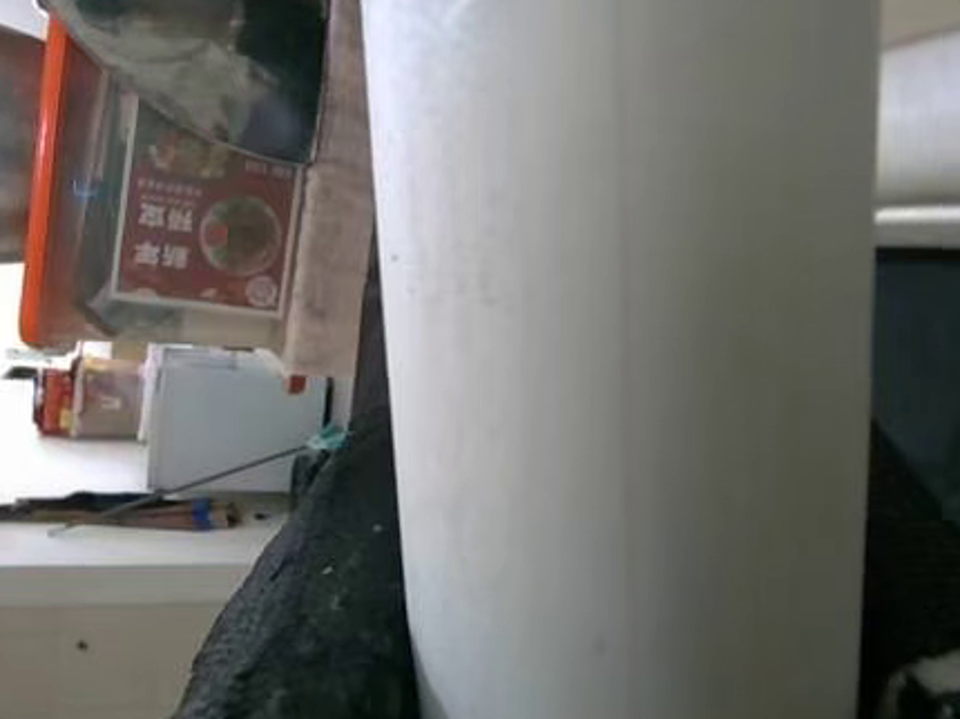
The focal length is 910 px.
**Question:** The red printed poster: how wide? I need it in centimeters.
**Answer:** About 16.7cm.

